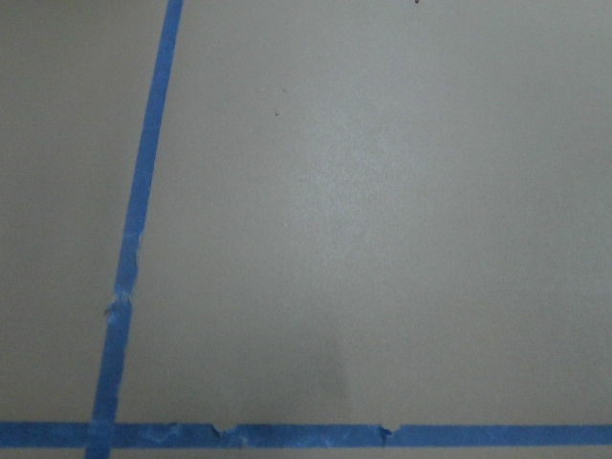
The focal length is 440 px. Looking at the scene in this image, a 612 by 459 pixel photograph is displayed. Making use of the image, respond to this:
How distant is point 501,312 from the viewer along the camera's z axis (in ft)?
0.84

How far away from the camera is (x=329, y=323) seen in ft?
0.76

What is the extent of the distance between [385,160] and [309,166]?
0.171 ft

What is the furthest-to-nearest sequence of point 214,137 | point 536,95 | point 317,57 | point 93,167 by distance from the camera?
point 536,95
point 317,57
point 214,137
point 93,167

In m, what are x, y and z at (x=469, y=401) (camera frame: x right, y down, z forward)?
(0.084, 0.090, 0.229)

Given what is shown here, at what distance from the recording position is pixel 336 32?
0.33 m

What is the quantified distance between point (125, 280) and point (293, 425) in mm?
107

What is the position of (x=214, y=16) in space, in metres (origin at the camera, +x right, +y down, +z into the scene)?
(-0.065, -0.150, 0.313)

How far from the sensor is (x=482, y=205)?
0.29m

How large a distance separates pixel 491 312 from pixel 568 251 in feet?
0.25

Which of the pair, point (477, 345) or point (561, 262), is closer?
point (477, 345)

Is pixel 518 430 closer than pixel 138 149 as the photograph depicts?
Yes

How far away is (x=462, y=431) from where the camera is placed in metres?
0.22

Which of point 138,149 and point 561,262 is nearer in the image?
point 138,149

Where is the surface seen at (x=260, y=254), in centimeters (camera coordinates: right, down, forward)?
(-2.5, 1.5, 24.1)

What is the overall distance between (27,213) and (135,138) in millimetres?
70

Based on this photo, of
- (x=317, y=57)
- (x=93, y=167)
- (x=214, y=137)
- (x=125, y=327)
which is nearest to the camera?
(x=125, y=327)

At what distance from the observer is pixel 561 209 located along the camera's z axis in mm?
299

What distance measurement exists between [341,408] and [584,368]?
146 millimetres

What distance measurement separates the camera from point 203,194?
0.25m

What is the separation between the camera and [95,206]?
9.21 inches

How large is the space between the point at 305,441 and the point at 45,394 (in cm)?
11.7

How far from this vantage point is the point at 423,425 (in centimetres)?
21.9
